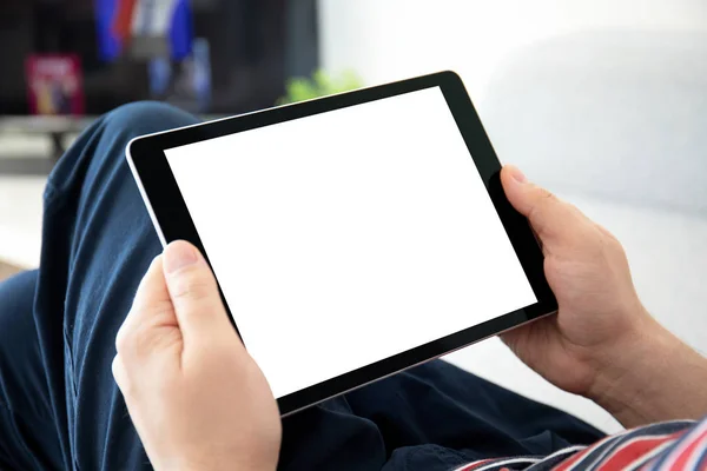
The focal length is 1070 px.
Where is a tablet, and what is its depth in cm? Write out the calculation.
Position in the image: (349, 231)
Endpoints: (137, 181), (543, 277)
Apparent size = √((543 − 137)² + (277 − 181)²) = 417 px
Physical size ≈ 23.0 cm
Distance from the camera = focal length × physical size ÷ apparent size = 1070 × 23.0 ÷ 417 = 59.0 cm
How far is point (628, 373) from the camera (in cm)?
63.4
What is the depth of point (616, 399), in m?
0.646
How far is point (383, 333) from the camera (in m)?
0.581
